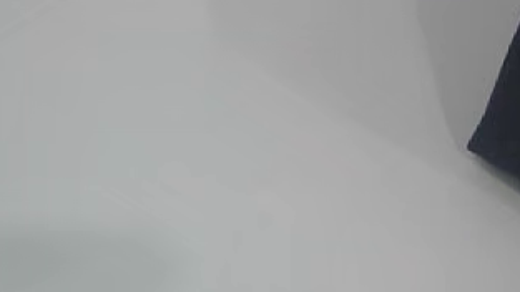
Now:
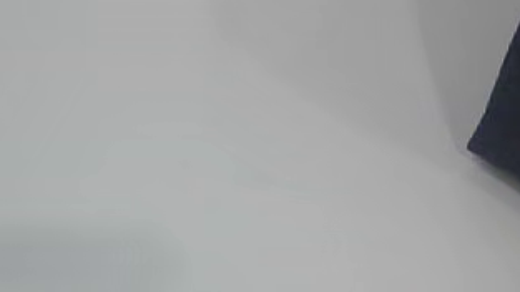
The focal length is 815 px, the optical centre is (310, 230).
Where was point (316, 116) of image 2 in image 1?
[316, 116]
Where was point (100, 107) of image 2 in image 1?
[100, 106]
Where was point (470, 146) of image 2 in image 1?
[470, 146]
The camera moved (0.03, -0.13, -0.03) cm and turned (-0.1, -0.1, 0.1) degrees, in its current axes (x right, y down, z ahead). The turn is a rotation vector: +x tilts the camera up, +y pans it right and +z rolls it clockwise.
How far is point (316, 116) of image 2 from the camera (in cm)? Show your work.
Same point in image 1: (316, 116)
Lens distortion: small
Without the rotation = (316, 116) rotated by (0.1, 0.1, -0.1) degrees = (317, 115)
Parallax in x = 317 - 316 = 1 px, too small to triangulate
Estimated depth ≈ 50.0 cm
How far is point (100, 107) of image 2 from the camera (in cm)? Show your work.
Same point in image 1: (100, 106)
Lens distortion: small
Without the rotation = (100, 106) rotated by (0.1, 0.1, -0.1) degrees = (101, 105)
Parallax in y = 105 - 107 = -2 px, too small to triangulate
Estimated depth ≈ 50.5 cm
